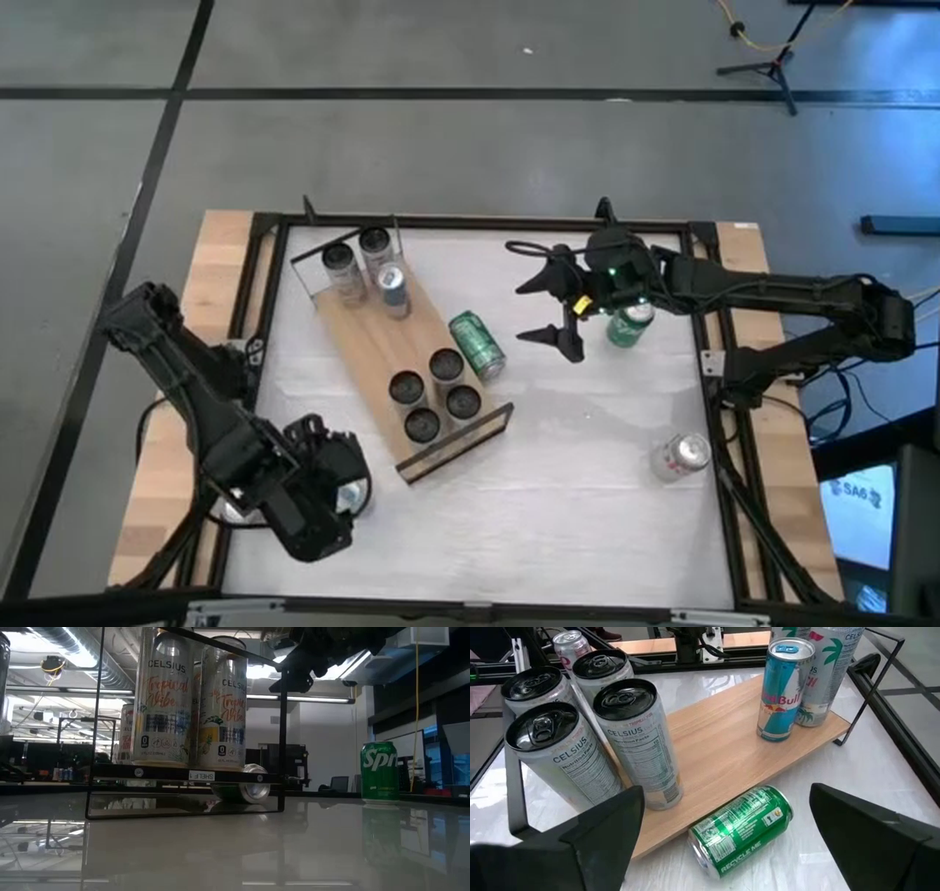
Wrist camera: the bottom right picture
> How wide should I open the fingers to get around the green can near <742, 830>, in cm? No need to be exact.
About 6cm.
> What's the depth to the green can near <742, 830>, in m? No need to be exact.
About 0.26m.
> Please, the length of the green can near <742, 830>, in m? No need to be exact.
About 0.12m.
